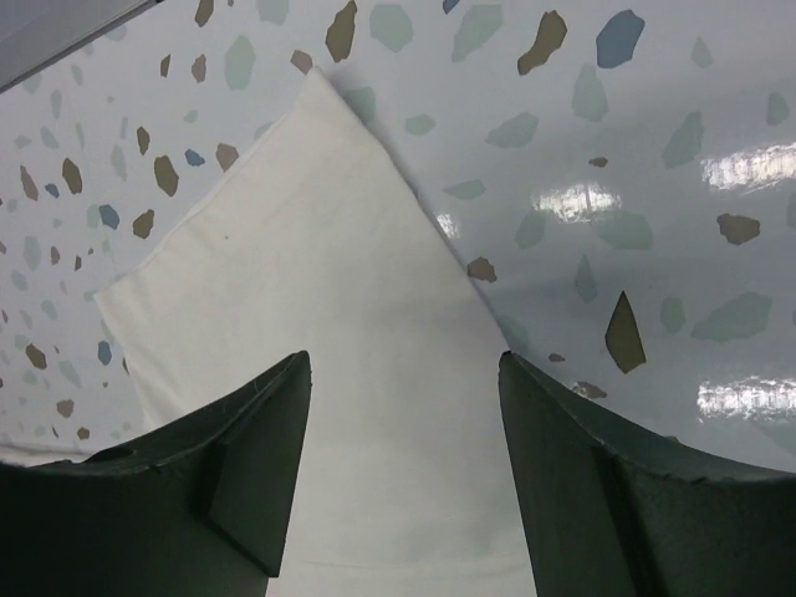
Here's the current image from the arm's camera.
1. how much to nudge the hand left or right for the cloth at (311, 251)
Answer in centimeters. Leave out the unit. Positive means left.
3.9
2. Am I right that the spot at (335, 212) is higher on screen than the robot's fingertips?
yes
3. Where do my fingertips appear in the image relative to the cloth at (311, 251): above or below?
below
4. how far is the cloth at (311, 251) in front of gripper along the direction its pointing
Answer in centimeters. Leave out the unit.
6.7
